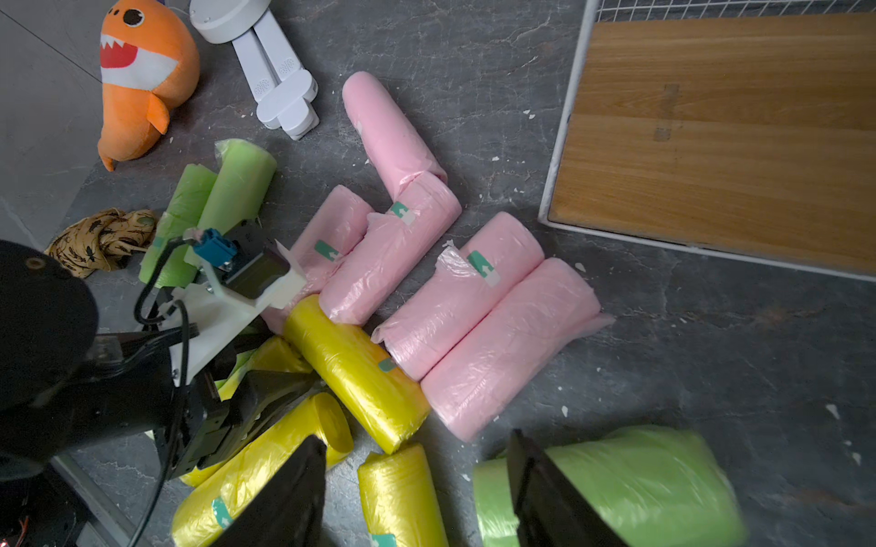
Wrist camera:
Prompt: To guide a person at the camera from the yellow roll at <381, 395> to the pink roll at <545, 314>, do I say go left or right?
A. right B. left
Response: A

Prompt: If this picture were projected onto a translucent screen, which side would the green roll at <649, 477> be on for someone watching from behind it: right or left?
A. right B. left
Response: B

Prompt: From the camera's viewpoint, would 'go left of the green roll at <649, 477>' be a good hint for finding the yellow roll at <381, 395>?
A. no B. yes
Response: B

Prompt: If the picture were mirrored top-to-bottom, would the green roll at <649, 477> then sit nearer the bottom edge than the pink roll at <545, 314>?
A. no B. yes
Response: A

